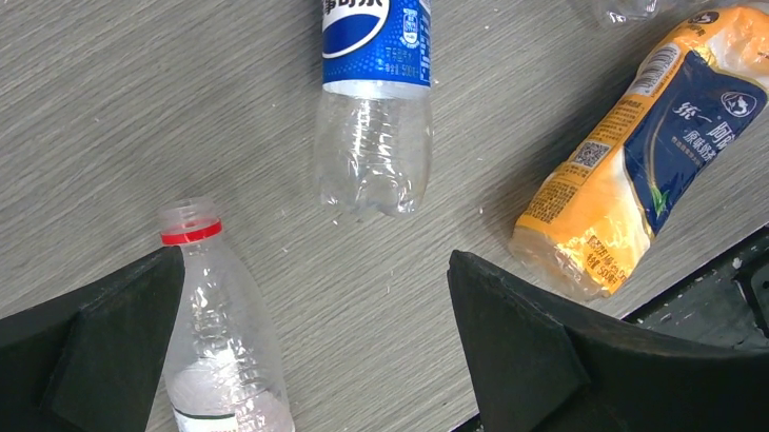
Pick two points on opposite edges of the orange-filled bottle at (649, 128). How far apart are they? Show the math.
Physical size ≈ 5.7 cm
Endpoints: (618, 103), (700, 169)
Apparent size = √((700 − 618)² + (169 − 103)²) = 105 px
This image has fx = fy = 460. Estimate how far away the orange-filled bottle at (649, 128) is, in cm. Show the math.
Distance from the camera = focal length × physical size / apparent size = 460 × 5.7 / 105 = 25.0 cm
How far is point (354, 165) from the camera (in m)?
0.218
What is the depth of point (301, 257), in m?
0.278
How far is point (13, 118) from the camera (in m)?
0.241
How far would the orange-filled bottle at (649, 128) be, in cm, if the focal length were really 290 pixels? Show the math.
Distance from the camera = focal length × physical size / apparent size = 290 × 5.7 / 105 = 15.7 cm
